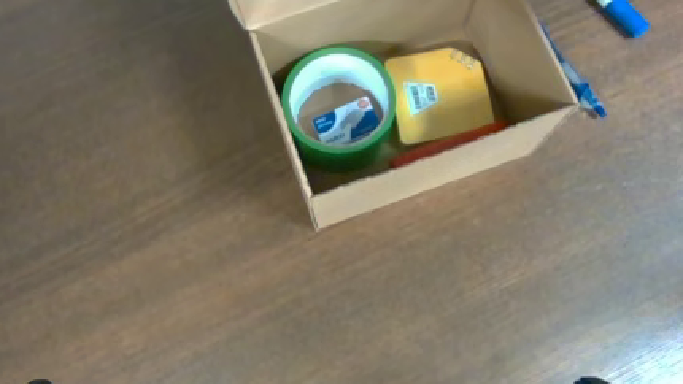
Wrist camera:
From where this photo was taken, how far away is pixel (19, 76)? A rough figure will do.
475mm.
Give me the range from the camera to pixel (474, 313). A rough figure will do.
411mm.
How far is pixel (404, 115) located from pixel (19, 76)? A rough figure will do.
358mm.
Estimate the distance between the camera and pixel (443, 83). A rough figure will do.
444mm.
Distance of pixel (634, 195) from the lens? A rough figure will do.
433mm.
